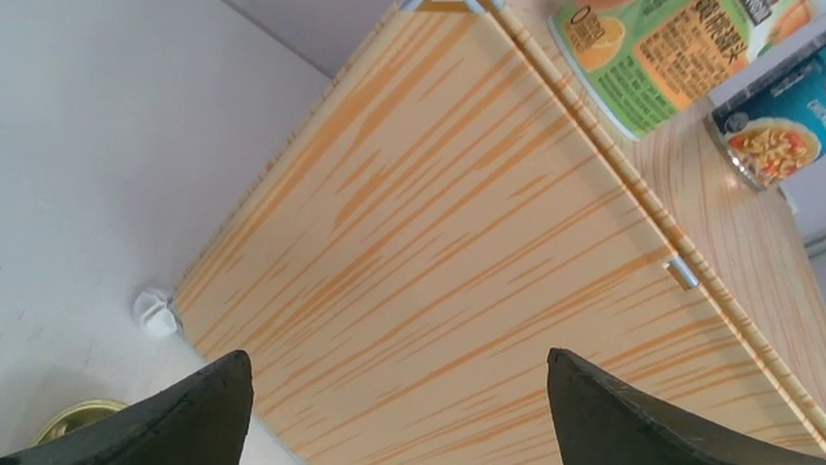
With equal real widths, which would appear narrower in the image: the small can seen at (777, 126) or the orange-green can seen at (650, 38)?
=> the small can
To protect a centred gripper from the orange-green can seen at (650, 38), on which side should a bumper pad go, left or right?
=> right
If someone behind the camera can't find the orange-green can seen at (650, 38), should I say check to the right or left of the small can seen at (777, 126)?
=> left
If a photographer sorted just the small can seen at (777, 126) and the orange-green can seen at (650, 38) into near and far layers, would the small can seen at (777, 126) go in the foreground or the background?
=> the background
In the camera image, which side of the small can seen at (777, 126), left or right, is the one nearer the gripper?
=> left
